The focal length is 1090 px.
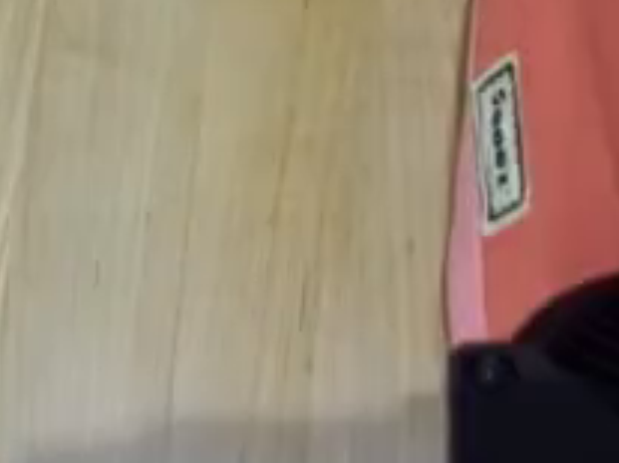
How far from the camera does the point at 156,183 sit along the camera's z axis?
29.3 centimetres

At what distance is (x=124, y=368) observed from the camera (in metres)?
0.280

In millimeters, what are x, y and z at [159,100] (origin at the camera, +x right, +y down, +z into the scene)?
(-40, -35, 300)

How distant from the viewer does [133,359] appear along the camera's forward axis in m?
0.280

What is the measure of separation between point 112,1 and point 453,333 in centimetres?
13.5

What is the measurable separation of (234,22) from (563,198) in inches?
5.34

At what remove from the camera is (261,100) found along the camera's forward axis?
0.297 metres

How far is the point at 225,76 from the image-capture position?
30.0 centimetres

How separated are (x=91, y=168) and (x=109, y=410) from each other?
0.212 ft

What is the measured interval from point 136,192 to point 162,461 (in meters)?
0.070

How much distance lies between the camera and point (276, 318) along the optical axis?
0.279 m

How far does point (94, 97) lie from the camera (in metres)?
0.303

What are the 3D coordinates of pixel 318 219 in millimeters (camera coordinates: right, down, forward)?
(3, -3, 285)

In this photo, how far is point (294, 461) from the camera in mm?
268

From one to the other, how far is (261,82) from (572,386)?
0.166 meters

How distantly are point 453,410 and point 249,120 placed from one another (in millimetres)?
157

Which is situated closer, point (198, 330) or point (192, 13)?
point (198, 330)

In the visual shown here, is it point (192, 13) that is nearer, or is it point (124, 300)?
point (124, 300)

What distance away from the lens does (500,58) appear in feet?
0.707

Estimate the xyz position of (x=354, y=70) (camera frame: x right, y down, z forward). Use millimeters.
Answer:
(13, -44, 296)
